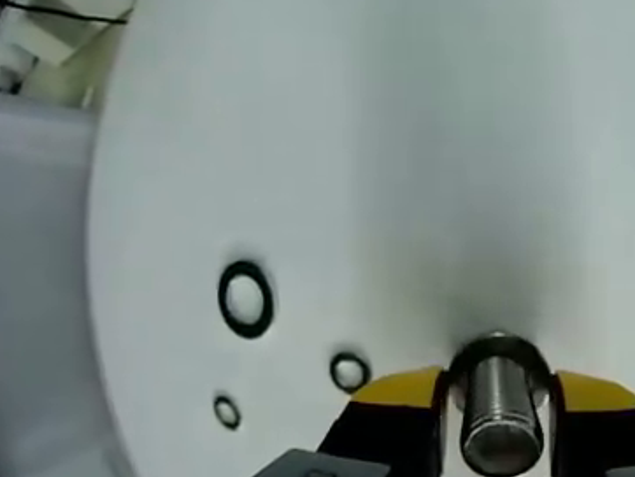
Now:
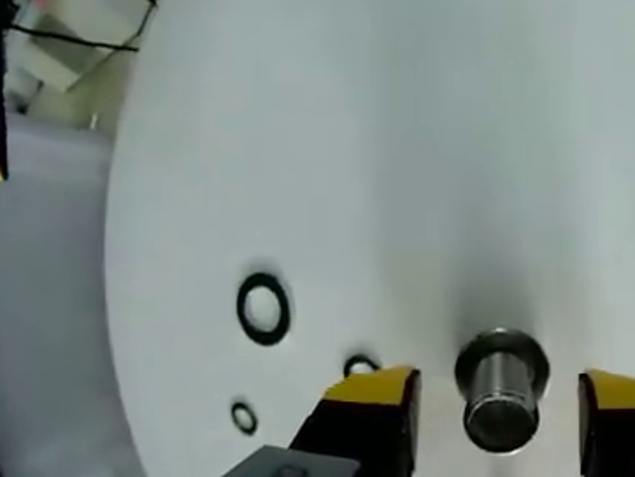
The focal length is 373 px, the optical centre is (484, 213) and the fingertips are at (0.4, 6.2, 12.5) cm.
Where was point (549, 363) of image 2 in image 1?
[549, 369]
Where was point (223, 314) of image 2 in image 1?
[206, 304]
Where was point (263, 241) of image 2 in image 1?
[247, 226]
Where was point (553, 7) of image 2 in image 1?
out of view
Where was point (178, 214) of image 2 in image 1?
[162, 197]
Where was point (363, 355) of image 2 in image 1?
[351, 352]
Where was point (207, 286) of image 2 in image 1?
[191, 274]
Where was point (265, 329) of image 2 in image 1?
[247, 320]
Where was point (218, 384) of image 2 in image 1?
[201, 377]
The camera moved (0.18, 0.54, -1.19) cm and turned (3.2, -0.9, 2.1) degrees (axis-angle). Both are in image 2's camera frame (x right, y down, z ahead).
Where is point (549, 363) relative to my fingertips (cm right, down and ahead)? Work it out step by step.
Match in image 1: (549, 369)
Lens distortion: small
Without the rotation = (549, 369) rotated by (-3.2, 0.9, -2.1) degrees = (563, 392)
Disparity in y = 392 - 363 = 29 px
Pixels from centre = 392 - 213 = 179 px
Depth = (focal length * move down - pixels from centre * move ahead) / disparity = (373 * 0.54 - 179 * (-1.19)) / 29 = (201.42 - (-213.01)) / 29 = 414.43 / 29 = 14.3 cm
Right of the camera ~ 2.7 cm
Down from the camera ~ 6.2 cm
Offset = (right, down, depth) - fingertips = (2.7, 6.2, 14.3) - (0.4, 6.2, 12.5) = (2.3, 0.0, 1.8) cm
Would closing now pinch that exact spot? no
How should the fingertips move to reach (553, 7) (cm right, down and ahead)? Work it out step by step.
Match in image 1: out of view, so can't triangulate
Depth ~ 17.5 cm
Right of the camera ~ 3.7 cm
Down from the camera ~ -11.0 cm
Offset = (right, down, depth) - fingertips = (3.7, -11.0, 17.5) - (0.4, 6.2, 12.5) = (3.3, -17.2, 5.0) cm
Would closing now pinch that exact spot? no
